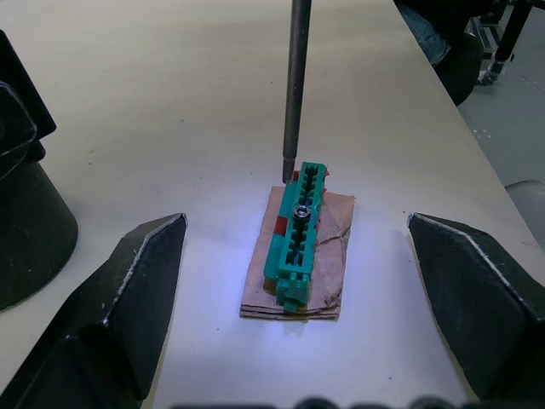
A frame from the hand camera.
[request] Give me the range from the camera to point (146, 378).
A. 3 inches B. 7 inches C. 5 inches
[reply] A
[request] Is point (381, 31) nearer to the camera than the green block at pixel (296, 230), or the other way round?
A. the green block at pixel (296, 230) B. point (381, 31)
[reply] A
[request] Tell me how far into the scene point (119, 263) sits, measured from the camera.
A. 10 inches B. 5 inches C. 1 inch D. 3 inches
[reply] D
